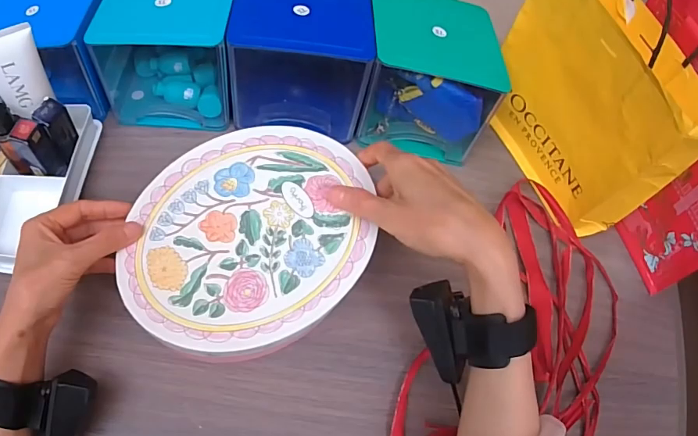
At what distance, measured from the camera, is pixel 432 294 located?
13.08 inches

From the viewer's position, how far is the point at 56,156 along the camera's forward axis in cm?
37.2

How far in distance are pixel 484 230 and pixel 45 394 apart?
1.040ft

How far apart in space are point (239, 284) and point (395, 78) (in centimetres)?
26.4

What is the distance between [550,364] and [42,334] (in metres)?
0.427

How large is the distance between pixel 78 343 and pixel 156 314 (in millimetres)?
112

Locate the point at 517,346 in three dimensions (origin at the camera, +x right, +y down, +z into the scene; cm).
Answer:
(11.0, 7.4, 28.5)

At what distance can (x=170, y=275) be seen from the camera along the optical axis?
1.035 ft

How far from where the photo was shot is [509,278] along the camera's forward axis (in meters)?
0.284

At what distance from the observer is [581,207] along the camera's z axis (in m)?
0.470

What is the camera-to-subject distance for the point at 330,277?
340 millimetres

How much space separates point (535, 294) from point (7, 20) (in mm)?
562

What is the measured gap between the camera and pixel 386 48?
0.387 metres

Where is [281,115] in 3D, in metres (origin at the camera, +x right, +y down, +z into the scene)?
(-0.062, -0.101, 0.467)

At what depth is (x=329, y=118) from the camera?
1.518 feet

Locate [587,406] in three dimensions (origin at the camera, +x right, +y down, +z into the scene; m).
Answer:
(0.242, 0.159, 0.398)

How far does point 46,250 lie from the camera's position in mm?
284
